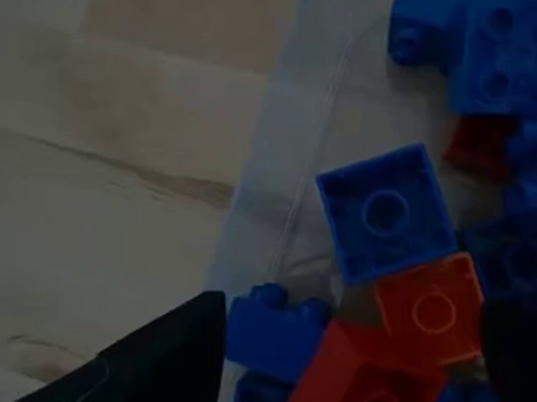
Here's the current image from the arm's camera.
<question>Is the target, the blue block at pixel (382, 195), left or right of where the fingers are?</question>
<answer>right</answer>
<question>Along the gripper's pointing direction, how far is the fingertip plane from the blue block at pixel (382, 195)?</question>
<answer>1.9 in</answer>
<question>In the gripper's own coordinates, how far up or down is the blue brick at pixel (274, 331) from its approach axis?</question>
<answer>1.3 in down</answer>
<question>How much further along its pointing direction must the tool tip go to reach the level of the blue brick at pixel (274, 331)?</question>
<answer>1.7 in</answer>
